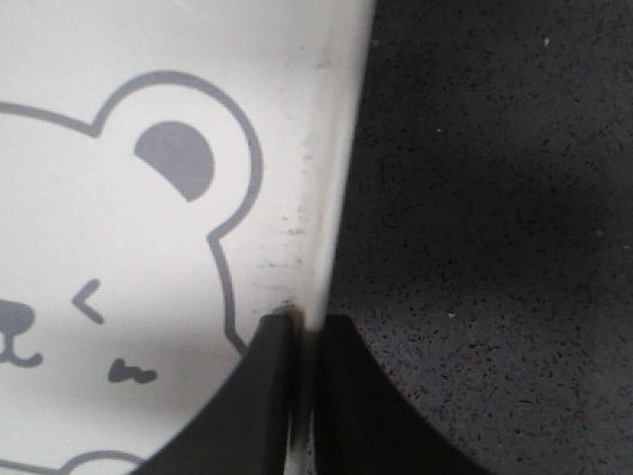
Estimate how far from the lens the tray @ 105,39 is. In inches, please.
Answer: I'd estimate 4.6 inches.
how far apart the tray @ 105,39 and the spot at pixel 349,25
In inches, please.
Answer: Roughly 1.9 inches in a straight line.
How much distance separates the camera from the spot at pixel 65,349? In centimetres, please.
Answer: Its depth is about 13.5 centimetres.
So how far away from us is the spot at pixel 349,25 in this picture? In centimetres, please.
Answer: Around 11.8 centimetres.
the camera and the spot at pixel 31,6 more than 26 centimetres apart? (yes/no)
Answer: no
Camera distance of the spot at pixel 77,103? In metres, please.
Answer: 0.123 metres or so.
